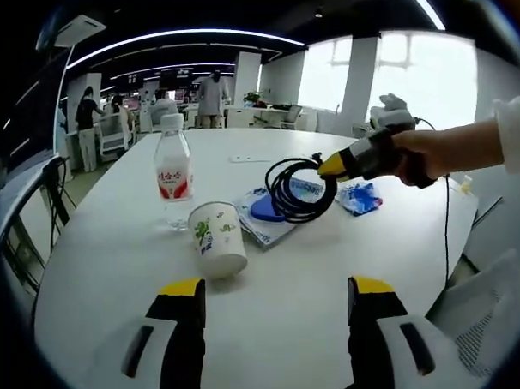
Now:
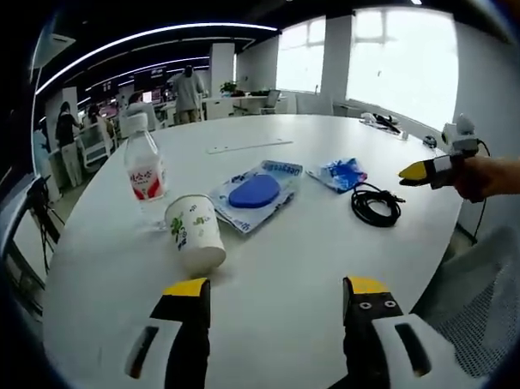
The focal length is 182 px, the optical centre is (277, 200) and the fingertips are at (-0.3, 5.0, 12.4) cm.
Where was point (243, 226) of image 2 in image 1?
[264, 238]
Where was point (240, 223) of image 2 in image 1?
[261, 234]
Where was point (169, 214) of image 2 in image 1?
[194, 217]
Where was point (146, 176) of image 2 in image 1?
[175, 177]
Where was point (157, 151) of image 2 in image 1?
[189, 153]
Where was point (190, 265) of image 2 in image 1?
[211, 269]
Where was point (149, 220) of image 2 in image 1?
[169, 219]
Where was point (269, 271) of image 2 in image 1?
[285, 283]
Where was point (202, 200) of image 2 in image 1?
[229, 208]
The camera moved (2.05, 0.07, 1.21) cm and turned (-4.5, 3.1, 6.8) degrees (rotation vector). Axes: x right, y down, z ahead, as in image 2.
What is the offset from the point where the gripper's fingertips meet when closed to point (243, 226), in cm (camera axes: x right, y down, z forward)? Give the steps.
Match in image 1: (264, 238)
Lens distortion: small
Without the rotation = (264, 238) rotated by (4.5, -3.1, -6.8) degrees = (258, 225)
Disparity in x = 258 − 243 = 15 px
Pixels from centre = 258 − 277 = -19 px
Depth = (focal length × move right − pixels from centre × move ahead) ÷ disparity = (182 × 2.05 − (-19) × 1.21) ÷ 15 = (373.1 − (-22.99)) ÷ 15 = 396.09 ÷ 15 = 26.4 cm
Right of the camera = (x − centre x) × depth ÷ focal length = (243 − 277) × 26.4 ÷ 182 = -4.9 cm
Down from the camera = (y − centre y) × depth ÷ focal length = (226 − 200) × 26.4 ÷ 182 = 3.8 cm
From the fingertips = (right, down, depth) − fingertips = (-4.9, 3.8, 26.4) − (-0.3, 5.0, 12.4) = (-4.6, -1.2, 14.0) cm
Between the fingers? no
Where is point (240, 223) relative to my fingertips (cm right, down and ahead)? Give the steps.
Match in image 1: (261, 234)
Lens distortion: small
Without the rotation = (261, 234) rotated by (4.5, -3.1, -6.8) degrees = (255, 222)
Disparity in x = 255 − 240 = 15 px
Pixels from centre = 255 − 277 = -22 px
Depth = (focal length × move right − pixels from centre × move ahead) ÷ disparity = (182 × 2.05 − (-22) × 1.21) ÷ 15 = (373.1 − (-26.62)) ÷ 15 = 399.72 ÷ 15 = 26.6 cm
Right of the camera = (x − centre x) × depth ÷ focal length = (240 − 277) × 26.6 ÷ 182 = -5.4 cm
Down from the camera = (y − centre y) × depth ÷ focal length = (223 − 200) × 26.6 ÷ 182 = 3.4 cm
From the fingertips = (right, down, depth) − fingertips = (-5.4, 3.4, 26.6) − (-0.3, 5.0, 12.4) = (-5.1, -1.6, 14.2) cm
Between the fingers? no
